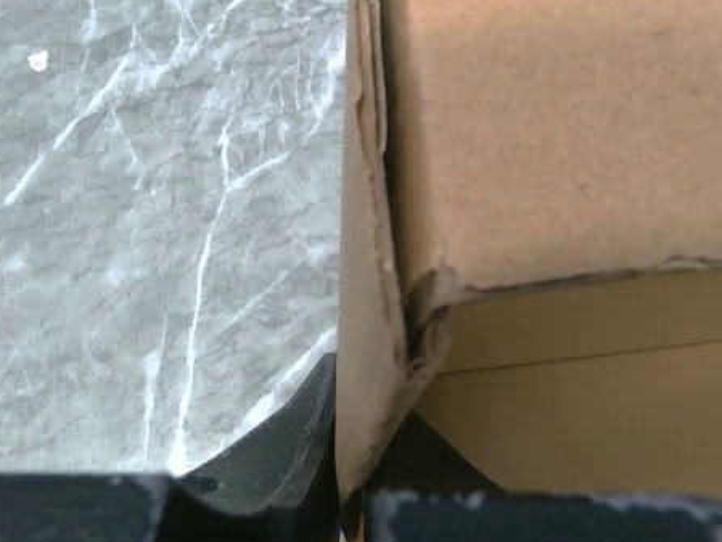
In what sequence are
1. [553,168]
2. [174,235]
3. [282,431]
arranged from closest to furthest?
[553,168] < [282,431] < [174,235]

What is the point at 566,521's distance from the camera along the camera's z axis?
0.03m

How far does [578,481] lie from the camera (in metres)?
0.21

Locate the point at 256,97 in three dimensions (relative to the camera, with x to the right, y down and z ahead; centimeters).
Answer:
(-4.4, -7.4, 27.3)

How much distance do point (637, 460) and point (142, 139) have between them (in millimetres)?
226

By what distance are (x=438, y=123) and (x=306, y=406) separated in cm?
6.0

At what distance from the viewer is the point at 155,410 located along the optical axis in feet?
0.71

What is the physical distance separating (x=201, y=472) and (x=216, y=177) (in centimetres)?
18.8

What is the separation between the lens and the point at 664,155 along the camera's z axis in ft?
0.22

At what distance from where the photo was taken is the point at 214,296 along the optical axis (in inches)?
9.29

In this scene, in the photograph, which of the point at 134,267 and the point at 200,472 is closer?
the point at 200,472

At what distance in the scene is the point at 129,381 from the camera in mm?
222

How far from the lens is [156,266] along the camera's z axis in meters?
0.24

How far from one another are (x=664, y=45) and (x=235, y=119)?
217mm

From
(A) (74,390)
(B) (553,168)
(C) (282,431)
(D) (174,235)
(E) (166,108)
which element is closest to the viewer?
(B) (553,168)

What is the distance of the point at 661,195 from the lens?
0.209 ft

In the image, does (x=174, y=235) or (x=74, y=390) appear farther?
(x=174, y=235)

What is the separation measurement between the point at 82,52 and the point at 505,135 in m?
0.26

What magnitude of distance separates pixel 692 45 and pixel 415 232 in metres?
0.04

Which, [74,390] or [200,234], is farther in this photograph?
[200,234]

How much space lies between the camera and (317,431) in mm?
97

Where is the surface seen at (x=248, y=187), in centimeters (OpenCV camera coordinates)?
(-4.5, -3.3, 25.5)

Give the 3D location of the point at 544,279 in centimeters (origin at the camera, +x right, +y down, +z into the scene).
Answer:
(1.8, 0.1, 6.0)
